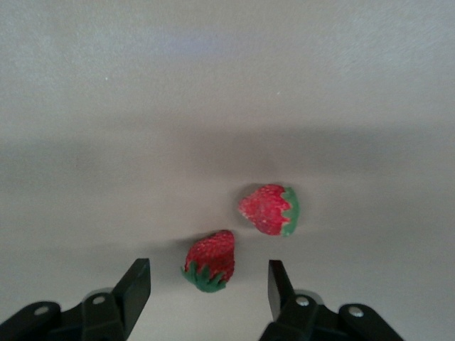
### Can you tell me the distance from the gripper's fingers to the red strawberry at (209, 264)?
6 millimetres

